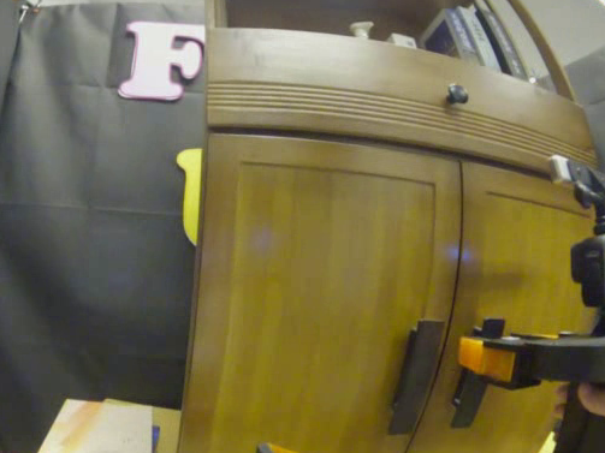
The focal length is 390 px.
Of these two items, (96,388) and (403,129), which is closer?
(403,129)

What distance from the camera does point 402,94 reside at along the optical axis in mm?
463

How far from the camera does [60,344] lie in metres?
0.79

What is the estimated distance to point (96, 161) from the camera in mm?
889

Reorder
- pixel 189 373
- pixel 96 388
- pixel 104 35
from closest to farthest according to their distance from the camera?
1. pixel 189 373
2. pixel 96 388
3. pixel 104 35

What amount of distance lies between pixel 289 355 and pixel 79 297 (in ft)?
2.19

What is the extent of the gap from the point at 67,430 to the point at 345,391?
0.45 metres

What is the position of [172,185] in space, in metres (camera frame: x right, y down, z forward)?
(-0.331, -0.125, 0.956)

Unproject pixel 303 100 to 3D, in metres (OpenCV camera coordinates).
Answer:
(0.013, -0.168, 0.441)

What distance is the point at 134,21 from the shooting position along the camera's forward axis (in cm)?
99.8

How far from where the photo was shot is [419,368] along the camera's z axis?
418mm

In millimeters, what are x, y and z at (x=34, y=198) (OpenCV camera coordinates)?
(-658, -99, 791)

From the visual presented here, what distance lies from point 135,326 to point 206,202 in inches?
24.94

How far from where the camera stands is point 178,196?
0.96 meters

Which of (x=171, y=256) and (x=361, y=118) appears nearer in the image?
(x=361, y=118)

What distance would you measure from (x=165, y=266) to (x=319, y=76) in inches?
26.78

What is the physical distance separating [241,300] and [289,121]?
0.777ft

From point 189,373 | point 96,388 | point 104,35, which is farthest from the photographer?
point 104,35

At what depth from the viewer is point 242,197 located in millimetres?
418

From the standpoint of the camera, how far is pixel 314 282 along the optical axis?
1.405ft

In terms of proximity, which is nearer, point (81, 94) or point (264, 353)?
point (264, 353)

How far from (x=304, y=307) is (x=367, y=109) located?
274mm

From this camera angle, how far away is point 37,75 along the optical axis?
33.17 inches
